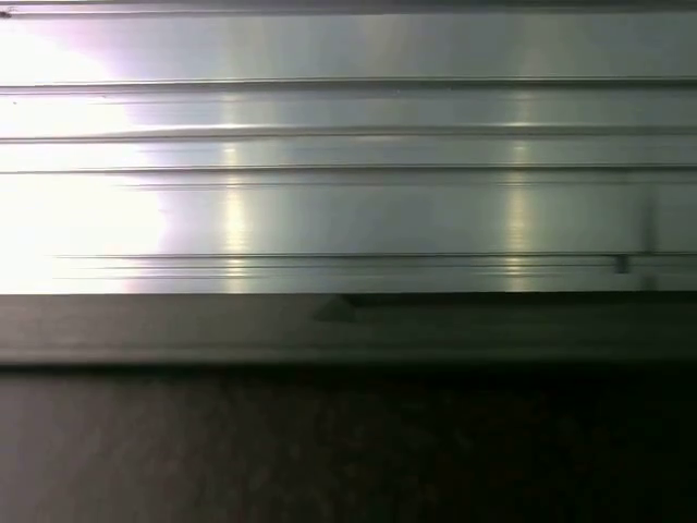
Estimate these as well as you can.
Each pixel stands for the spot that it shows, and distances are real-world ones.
The straight-line distance between pixel column 442, row 71 and pixel column 440, row 88 is 0.008 m.
The distance between the lens and pixel column 210, row 162 is 0.204 m.
Relative to the camera, pixel column 442, row 71 sits at a depth of 0.199 m.
Measured point to point, pixel column 347, row 106 and pixel column 27, row 35 are 0.156 m apart.
The image puts pixel column 27, row 35 at a depth of 0.203 m.
The distance of pixel column 634, row 68 from pixel column 210, row 162 is about 0.202 m.
From the look of it, pixel column 347, row 106 is 0.200 m from the camera.
